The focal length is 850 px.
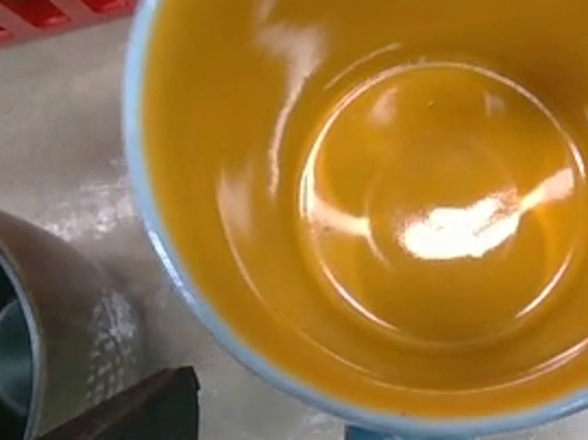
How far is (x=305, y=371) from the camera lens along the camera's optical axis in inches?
4.31

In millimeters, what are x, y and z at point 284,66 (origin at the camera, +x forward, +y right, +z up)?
(150, -1, 26)

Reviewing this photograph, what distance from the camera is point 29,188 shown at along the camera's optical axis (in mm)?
240

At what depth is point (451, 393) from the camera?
0.110m

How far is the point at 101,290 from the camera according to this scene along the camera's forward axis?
0.188 meters

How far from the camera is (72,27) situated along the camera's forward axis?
22.7 cm

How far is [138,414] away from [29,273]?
3.6cm

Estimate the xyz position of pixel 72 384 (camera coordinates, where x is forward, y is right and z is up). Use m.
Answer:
(0.154, -0.037, -0.029)

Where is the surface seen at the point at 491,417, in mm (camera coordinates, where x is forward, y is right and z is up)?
(101, 24, -24)

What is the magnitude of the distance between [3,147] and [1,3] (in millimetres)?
53

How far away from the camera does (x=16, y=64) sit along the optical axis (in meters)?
0.244

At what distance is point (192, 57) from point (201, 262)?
3.0cm

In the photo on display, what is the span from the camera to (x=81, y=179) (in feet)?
0.779

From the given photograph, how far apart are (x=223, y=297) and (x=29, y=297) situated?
0.044 metres

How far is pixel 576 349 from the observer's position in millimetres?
120

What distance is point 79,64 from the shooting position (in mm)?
241
